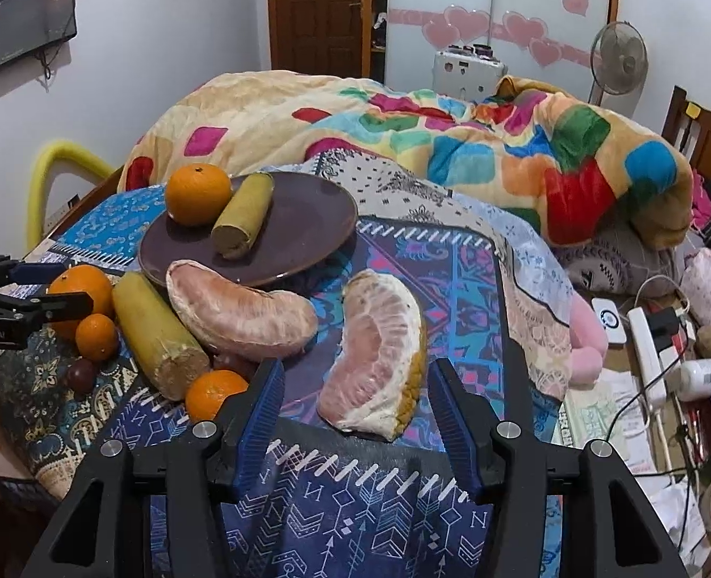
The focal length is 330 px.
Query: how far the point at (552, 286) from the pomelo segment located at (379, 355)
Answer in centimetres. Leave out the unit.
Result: 38.3
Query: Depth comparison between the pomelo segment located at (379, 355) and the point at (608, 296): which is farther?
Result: point at (608, 296)
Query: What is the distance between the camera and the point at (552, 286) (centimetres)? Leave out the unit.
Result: 42.9
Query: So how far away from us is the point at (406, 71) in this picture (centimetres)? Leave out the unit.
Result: 167.4
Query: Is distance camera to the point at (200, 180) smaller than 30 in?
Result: Yes.
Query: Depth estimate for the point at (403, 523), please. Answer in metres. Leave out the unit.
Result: 0.122
